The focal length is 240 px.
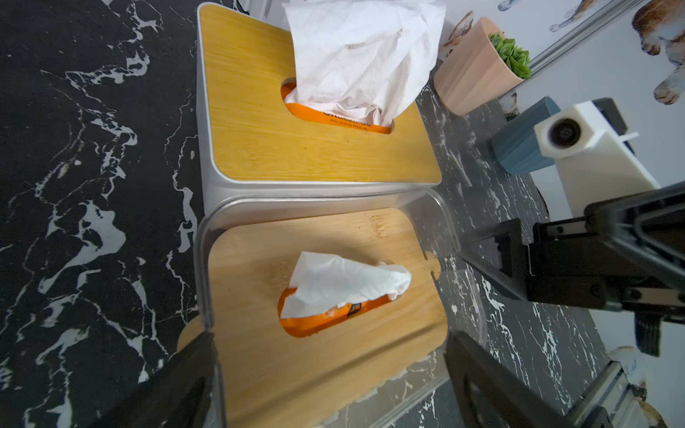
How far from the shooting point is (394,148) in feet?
0.709

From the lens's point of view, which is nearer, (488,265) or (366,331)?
(366,331)

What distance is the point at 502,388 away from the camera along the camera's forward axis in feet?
0.219

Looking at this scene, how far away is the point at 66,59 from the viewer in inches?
7.47

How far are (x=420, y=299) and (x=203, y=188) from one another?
0.675 ft

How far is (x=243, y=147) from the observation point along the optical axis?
140 mm

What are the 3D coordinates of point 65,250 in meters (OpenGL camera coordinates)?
(-0.175, -0.025, -0.155)

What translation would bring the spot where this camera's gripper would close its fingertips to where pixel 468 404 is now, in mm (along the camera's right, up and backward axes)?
(47, -14, 12)

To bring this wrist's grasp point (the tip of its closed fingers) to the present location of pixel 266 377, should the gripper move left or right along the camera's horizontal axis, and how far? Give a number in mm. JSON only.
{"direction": "left", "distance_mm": 38}

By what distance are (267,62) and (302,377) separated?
0.194m

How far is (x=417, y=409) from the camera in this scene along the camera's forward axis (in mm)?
248

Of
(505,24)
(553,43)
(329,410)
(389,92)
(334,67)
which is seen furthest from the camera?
(553,43)

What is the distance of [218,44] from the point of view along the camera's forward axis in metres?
0.154

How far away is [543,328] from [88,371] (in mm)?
611

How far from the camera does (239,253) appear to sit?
149mm

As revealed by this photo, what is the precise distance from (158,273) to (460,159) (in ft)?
1.660

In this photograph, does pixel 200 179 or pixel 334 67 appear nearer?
pixel 334 67

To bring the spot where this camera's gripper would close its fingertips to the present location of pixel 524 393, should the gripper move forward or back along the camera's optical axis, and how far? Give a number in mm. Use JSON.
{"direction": "back", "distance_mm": 32}

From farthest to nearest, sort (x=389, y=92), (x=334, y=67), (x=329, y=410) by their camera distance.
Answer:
1. (x=389, y=92)
2. (x=334, y=67)
3. (x=329, y=410)

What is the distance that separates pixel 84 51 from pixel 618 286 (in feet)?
1.491

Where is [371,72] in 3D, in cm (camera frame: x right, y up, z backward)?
(2.8, 9.8, -18.3)

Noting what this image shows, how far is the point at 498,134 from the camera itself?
1.874ft

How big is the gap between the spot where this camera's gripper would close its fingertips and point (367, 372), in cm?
8.4

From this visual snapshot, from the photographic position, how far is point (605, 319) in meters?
0.555

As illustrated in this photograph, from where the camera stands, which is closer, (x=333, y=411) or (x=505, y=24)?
(x=333, y=411)

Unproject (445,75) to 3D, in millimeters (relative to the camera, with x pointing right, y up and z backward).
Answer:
(232, 262, -502)

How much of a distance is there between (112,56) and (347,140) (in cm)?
21.8
